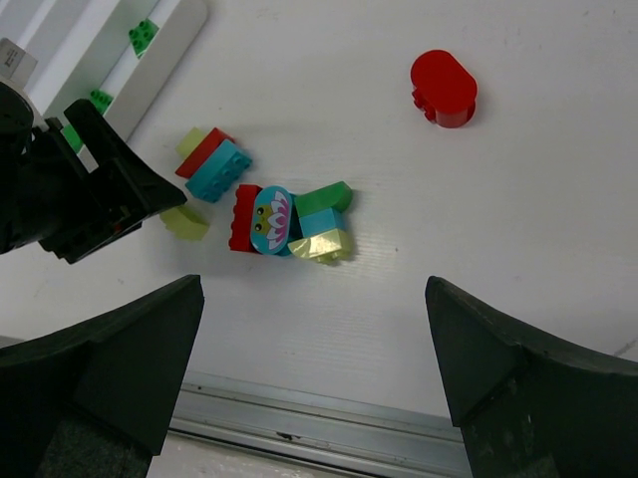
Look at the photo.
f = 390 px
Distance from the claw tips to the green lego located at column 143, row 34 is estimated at 43.2 cm.
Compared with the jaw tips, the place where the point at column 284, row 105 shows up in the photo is higher.
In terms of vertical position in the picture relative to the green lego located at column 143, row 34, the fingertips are further down.
